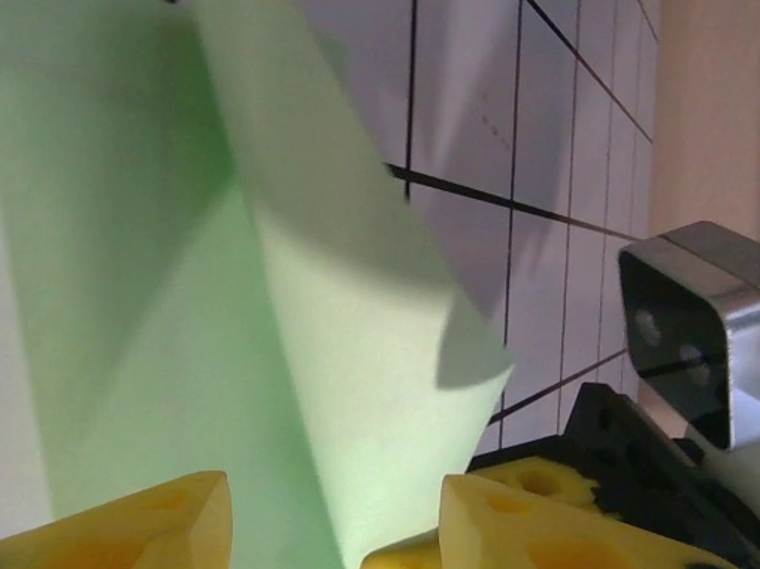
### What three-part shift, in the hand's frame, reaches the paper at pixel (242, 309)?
2.1 centimetres to the left / 0.5 centimetres up / 5.4 centimetres forward.

